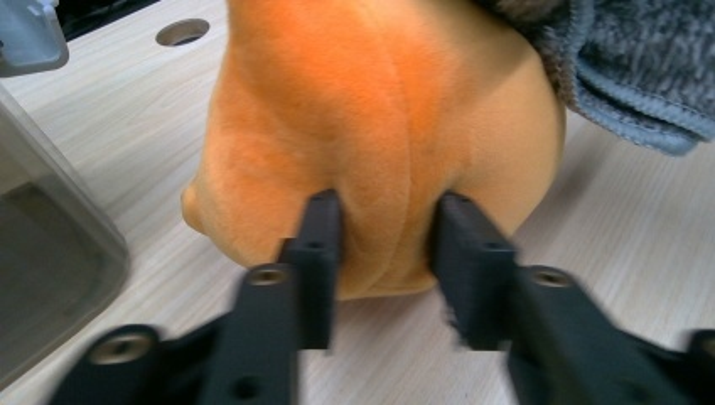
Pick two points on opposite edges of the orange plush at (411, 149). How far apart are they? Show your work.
Actual size ≈ 11.3 cm
Edge pixels: (204, 149), (560, 149)
Size in the image = 560 - 204 = 356 px
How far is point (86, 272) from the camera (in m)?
0.158
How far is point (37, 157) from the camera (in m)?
0.128
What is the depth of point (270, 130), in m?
0.097
